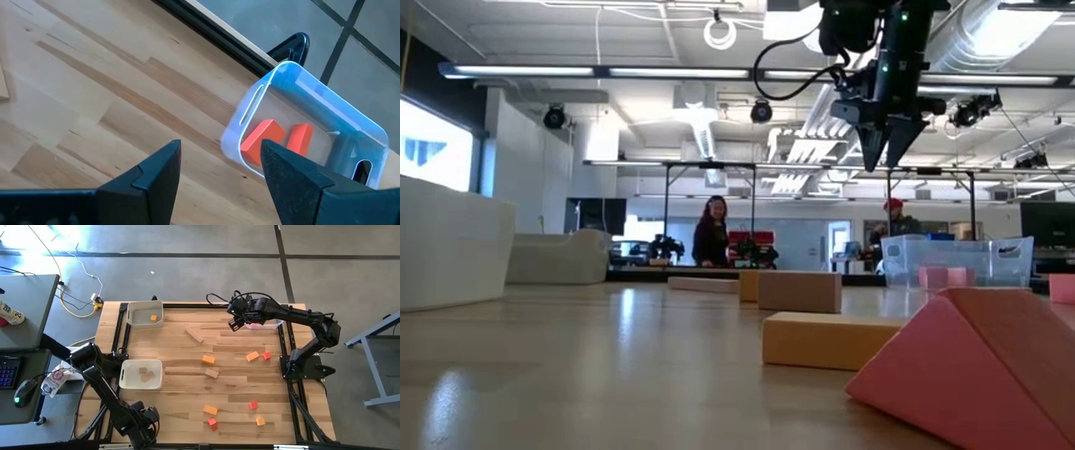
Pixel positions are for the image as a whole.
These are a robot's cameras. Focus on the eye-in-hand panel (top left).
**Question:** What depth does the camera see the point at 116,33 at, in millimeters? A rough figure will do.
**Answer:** 275 millimetres

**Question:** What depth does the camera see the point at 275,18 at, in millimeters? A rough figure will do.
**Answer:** 1408 millimetres

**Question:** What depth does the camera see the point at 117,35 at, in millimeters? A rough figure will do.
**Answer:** 275 millimetres

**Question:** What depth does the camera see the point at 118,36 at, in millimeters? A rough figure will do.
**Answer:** 275 millimetres

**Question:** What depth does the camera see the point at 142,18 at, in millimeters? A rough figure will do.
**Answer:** 287 millimetres

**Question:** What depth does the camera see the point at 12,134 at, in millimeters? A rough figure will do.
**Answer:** 229 millimetres

